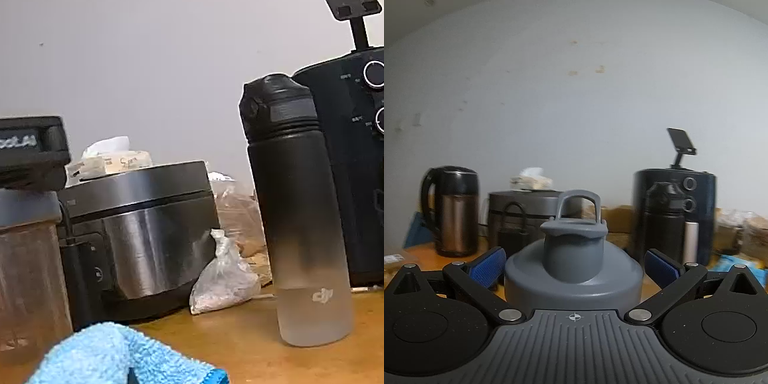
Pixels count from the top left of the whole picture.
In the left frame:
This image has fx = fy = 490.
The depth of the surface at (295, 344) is 44cm.
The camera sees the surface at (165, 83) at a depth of 117cm.
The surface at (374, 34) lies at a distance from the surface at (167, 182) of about 63cm.
